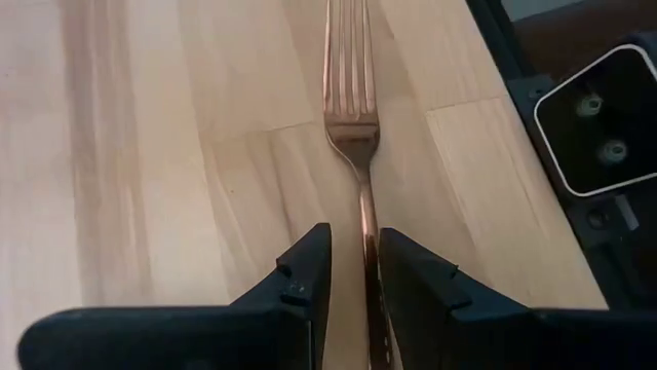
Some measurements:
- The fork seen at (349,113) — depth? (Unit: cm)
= 13.6
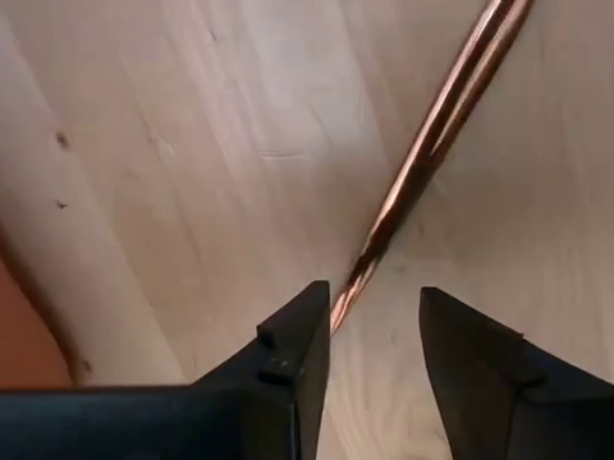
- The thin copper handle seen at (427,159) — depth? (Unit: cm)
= 12.2
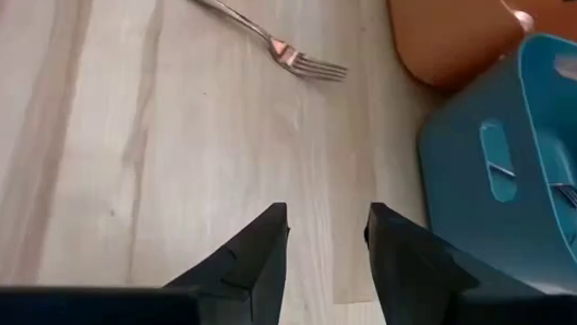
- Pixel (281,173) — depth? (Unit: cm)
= 27.2
